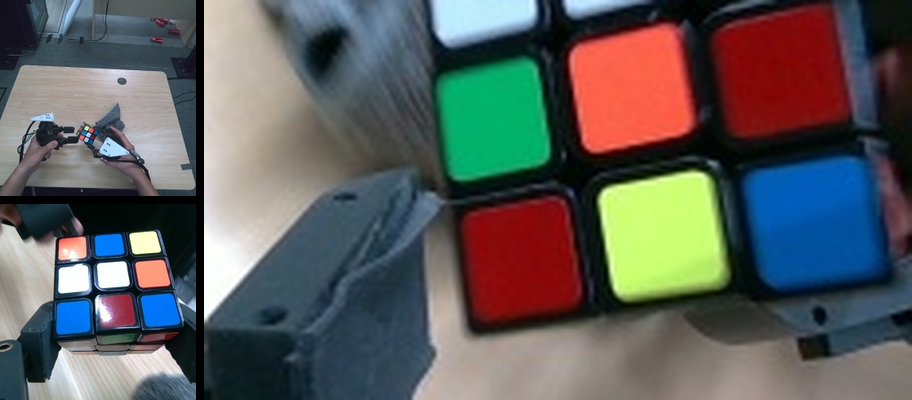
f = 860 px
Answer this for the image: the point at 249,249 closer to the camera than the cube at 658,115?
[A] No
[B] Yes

A

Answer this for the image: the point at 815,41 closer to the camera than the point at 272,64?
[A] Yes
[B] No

A

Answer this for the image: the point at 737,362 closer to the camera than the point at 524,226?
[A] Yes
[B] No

B

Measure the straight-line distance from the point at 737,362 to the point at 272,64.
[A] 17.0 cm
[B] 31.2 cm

A

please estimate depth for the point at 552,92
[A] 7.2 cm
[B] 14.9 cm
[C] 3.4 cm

B

